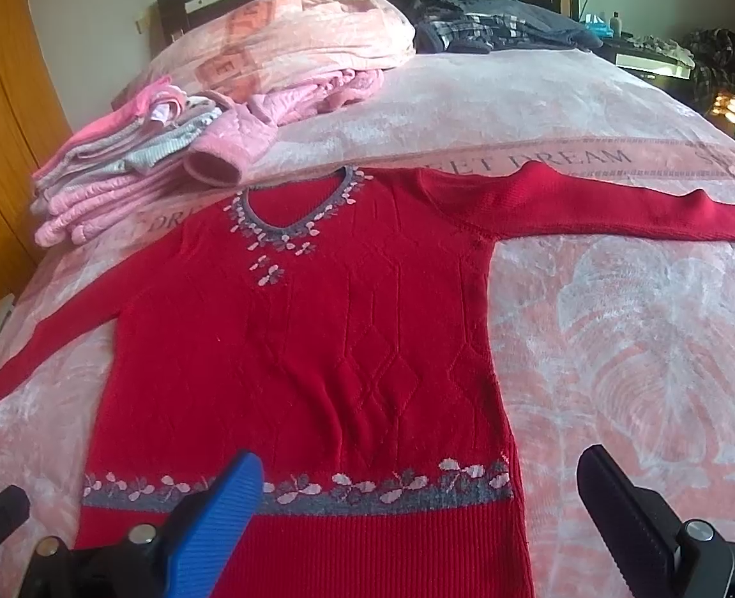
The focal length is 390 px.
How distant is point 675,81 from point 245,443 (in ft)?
6.96

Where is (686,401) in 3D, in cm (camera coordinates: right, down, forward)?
(24.9, 7.6, 22.4)

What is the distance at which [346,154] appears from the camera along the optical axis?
61.0 centimetres

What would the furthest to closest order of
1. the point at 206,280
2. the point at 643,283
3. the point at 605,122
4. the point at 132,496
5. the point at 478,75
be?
the point at 478,75 → the point at 605,122 → the point at 206,280 → the point at 643,283 → the point at 132,496

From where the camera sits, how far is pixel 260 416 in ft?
0.98

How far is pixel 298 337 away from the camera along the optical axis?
348 millimetres

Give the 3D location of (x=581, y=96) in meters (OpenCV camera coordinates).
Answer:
(0.453, -0.469, 0.692)

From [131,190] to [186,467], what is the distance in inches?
22.82

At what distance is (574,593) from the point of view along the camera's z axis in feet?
0.53

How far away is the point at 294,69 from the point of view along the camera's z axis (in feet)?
2.73

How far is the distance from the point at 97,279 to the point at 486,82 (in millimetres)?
896

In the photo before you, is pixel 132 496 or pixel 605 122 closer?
pixel 132 496

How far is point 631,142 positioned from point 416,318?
1.739 feet

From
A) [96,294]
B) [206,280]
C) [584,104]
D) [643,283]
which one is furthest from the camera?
[584,104]

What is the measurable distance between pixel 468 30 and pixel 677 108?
2.385 ft

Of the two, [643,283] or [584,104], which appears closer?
[643,283]

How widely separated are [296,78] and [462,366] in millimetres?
841

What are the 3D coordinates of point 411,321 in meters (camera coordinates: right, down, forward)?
(0.038, 0.019, 0.336)

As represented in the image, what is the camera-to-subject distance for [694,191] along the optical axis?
0.38 meters

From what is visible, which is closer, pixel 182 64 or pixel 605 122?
pixel 605 122

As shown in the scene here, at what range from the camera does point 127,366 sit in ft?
1.22

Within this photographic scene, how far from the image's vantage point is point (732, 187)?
40.8 centimetres

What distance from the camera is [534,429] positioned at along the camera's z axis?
0.813ft
